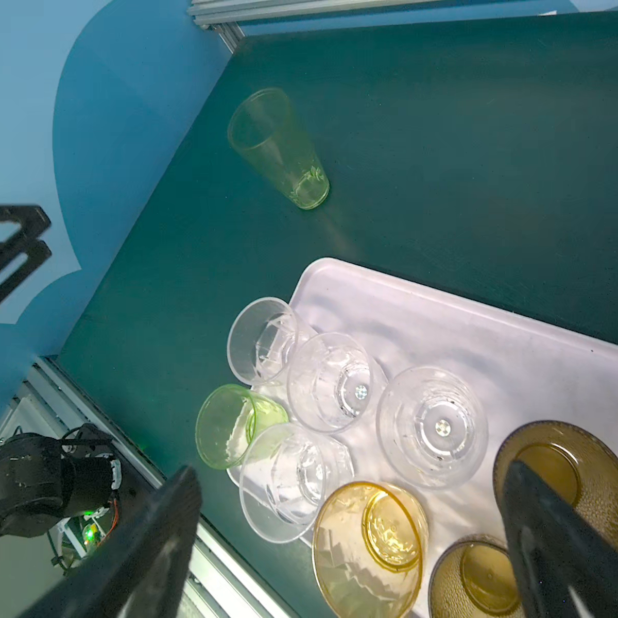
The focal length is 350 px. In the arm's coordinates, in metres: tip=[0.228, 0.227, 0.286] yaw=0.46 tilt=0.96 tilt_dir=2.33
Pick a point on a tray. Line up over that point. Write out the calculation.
Tray: at (541, 372)
Going straight down, the gripper lands at: (451, 474)
Error right in the image ≈ 0.090 m
Error up in the image ≈ 0.082 m
Image right, in the arm's axes = (cos(yaw), sin(yaw)) = (cos(0.46), sin(0.46)) = (0.896, 0.444)
Image up, in the arm's axes = (-sin(yaw), cos(yaw)) = (-0.444, 0.896)
Move = error right · image right + error up · image up = 0.090 · (0.896, 0.444) + 0.082 · (-0.444, 0.896) = (0.044, 0.113) m
New position = tip + move = (0.228, 0.227) + (0.044, 0.113) = (0.272, 0.340) m
Distance to move = √(0.044² + 0.113²) = 0.121 m
Lined up before the move (within 0.02 m)? 0.121 ≥ 0.02, so no
